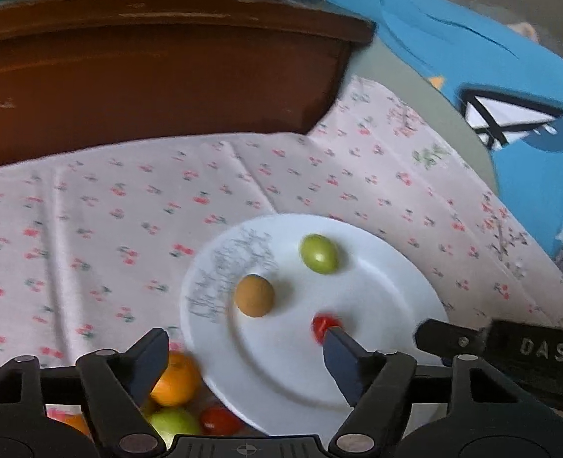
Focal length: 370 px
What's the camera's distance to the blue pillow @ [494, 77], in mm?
282 millimetres or so.

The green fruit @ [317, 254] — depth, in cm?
28.5 centimetres, roughly.

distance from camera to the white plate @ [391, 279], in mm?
Roughly 306 millimetres from the viewpoint.

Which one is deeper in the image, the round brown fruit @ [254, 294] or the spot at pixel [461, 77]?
My answer is the spot at pixel [461, 77].

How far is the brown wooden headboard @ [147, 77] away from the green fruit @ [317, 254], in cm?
Approximately 23.7 centimetres.

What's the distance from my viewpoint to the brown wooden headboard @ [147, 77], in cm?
Roughly 33.0 centimetres from the viewpoint.

